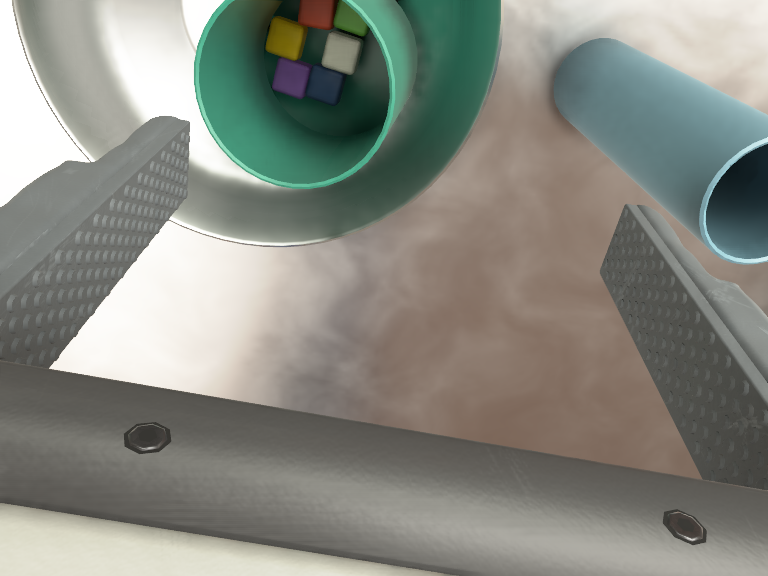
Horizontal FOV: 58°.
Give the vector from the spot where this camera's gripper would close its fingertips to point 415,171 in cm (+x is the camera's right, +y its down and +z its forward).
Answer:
(0.9, -2.8, 11.6)

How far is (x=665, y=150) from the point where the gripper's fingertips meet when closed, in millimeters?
97

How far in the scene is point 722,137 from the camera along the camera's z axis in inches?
8.43

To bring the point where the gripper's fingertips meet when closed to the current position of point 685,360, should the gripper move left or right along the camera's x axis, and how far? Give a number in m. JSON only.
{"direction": "right", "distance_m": 0.061}

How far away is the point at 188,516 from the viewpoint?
0.211 feet

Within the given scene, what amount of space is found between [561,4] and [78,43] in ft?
0.73

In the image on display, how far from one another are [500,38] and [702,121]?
0.304ft

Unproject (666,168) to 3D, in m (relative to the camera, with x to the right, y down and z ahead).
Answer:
(0.096, -0.041, 0.233)

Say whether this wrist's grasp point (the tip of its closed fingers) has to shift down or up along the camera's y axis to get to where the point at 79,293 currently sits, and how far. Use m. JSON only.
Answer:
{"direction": "down", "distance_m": 0.028}

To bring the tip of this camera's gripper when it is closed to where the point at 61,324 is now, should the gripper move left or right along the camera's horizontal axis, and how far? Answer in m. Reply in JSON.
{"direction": "left", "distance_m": 0.068}

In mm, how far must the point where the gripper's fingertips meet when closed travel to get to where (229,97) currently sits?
118

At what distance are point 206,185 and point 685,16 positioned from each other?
246 millimetres

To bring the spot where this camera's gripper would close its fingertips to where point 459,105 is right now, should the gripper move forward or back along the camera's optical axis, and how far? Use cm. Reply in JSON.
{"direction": "forward", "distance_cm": 10.2}

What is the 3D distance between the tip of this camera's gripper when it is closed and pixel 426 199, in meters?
0.17

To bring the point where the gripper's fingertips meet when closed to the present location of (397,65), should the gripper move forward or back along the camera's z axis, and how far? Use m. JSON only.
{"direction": "forward", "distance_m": 0.049}

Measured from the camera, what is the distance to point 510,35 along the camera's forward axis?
33.4 cm

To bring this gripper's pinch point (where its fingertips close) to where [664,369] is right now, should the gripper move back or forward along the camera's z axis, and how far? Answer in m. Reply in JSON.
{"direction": "back", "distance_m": 0.046}

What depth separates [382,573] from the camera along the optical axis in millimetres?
62

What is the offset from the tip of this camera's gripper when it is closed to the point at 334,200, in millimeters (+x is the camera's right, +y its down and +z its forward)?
(-30, -17, 134)

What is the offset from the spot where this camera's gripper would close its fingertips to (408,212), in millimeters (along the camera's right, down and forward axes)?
(8, -15, 174)
